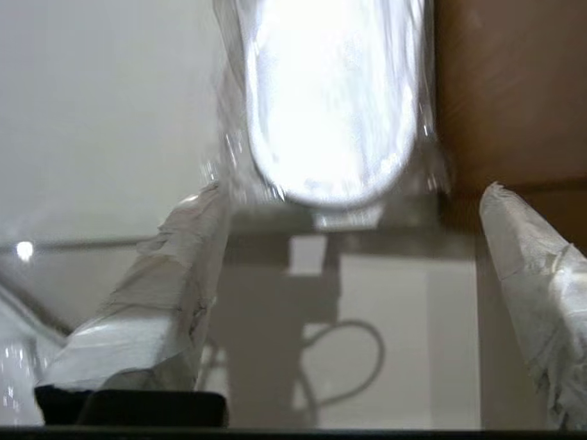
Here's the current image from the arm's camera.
In camera coordinates, the point at 89,125 has a depth of 42 cm.
Looking at the point at 372,130 and the point at 437,354, what sits nearer the lens is the point at 372,130.
Measured in 3D, the distance from the point at 412,122 to the point at 198,15 is 30 cm.
For the point at 198,15 versus the point at 322,180, closer to the camera is the point at 322,180.
Of the point at 412,122 and the point at 18,236, nearest the camera position is the point at 412,122.
Measured point to point, the point at 322,180 and the point at 437,354 are 33 cm apart.
